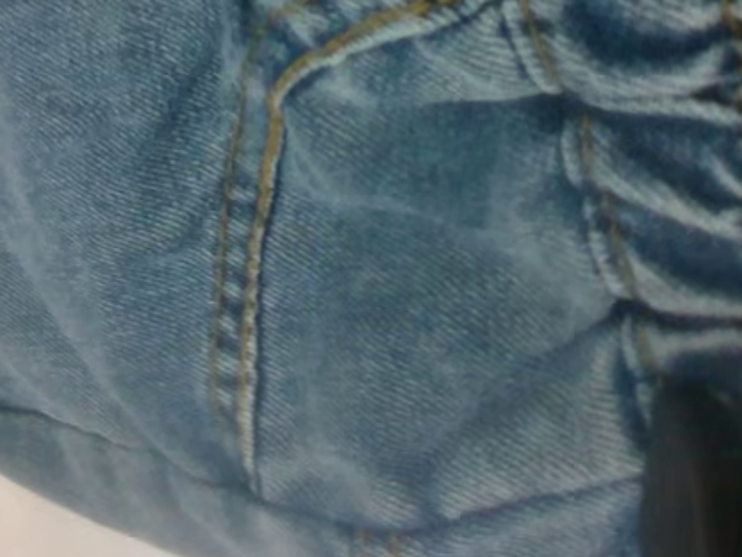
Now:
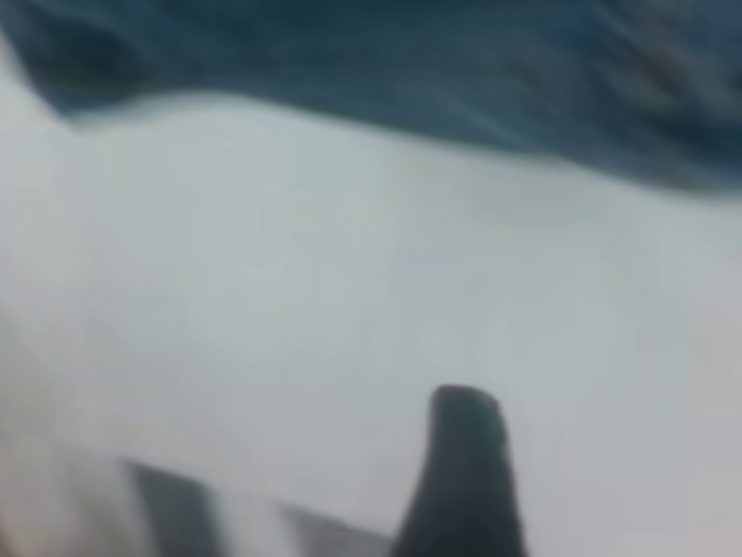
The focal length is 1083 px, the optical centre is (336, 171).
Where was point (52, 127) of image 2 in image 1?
out of view
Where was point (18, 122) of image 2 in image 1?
out of view
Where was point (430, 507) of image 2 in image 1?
on the gripper
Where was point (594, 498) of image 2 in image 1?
out of view
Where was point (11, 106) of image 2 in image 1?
out of view
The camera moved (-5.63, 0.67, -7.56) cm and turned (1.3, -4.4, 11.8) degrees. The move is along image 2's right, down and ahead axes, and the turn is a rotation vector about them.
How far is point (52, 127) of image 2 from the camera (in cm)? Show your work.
Match in image 1: out of view, so can't triangulate
Depth by eye ~ 42.4 cm
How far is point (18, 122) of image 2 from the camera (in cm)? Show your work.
Match in image 1: out of view, so can't triangulate
Depth by eye ~ 43.9 cm
